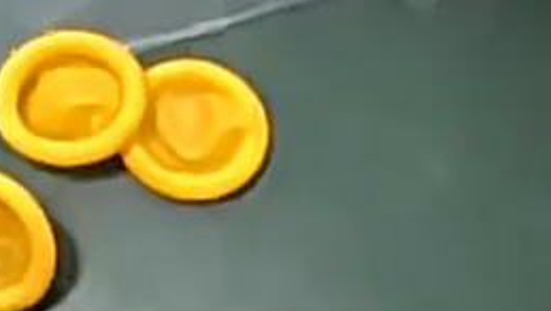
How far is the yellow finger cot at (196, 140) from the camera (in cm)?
21.7
